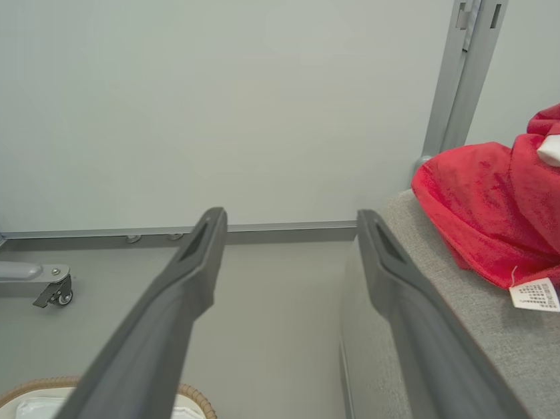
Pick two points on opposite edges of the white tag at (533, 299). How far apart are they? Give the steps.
True size ≈ 2.9 cm
Edge pixels: (514, 305), (556, 293)
Size in the image = √((556 − 514)² + (305 − 293)²) = 44 px
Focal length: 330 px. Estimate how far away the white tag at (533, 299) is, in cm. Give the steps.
Distance = focal length × true size / size in the image = 330 × 2.9 / 44 = 21.8 cm
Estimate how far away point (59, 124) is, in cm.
60.1
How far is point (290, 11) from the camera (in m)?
0.504
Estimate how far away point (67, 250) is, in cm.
80.8
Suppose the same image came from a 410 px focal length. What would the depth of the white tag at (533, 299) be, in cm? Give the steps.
Distance = focal length × true size / size in the image = 410 × 2.9 / 44 = 27.0 cm
